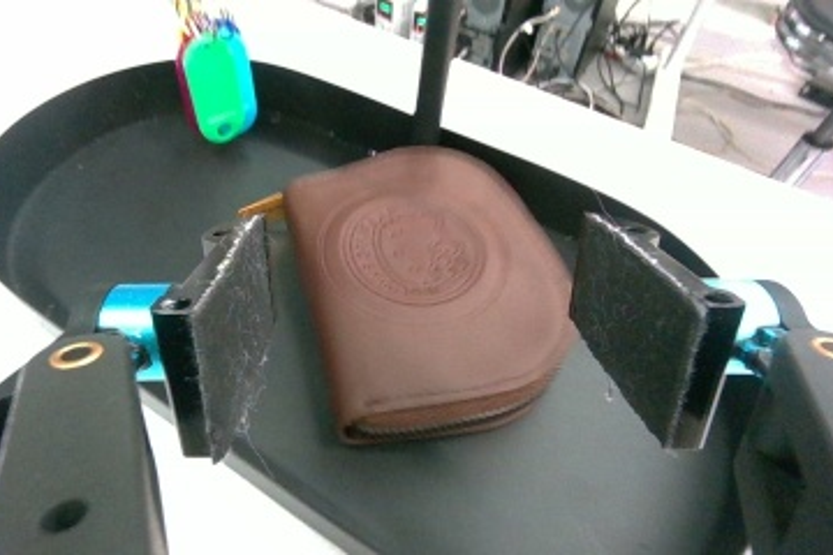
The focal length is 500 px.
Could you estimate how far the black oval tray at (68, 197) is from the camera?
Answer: About 21.7 cm from the camera.
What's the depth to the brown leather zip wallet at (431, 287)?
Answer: Depth: 15.9 cm.
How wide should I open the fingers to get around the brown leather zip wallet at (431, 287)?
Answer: That'd be about 8.4 cm.
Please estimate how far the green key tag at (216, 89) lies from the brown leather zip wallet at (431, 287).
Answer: Estimated: 13.0 cm.
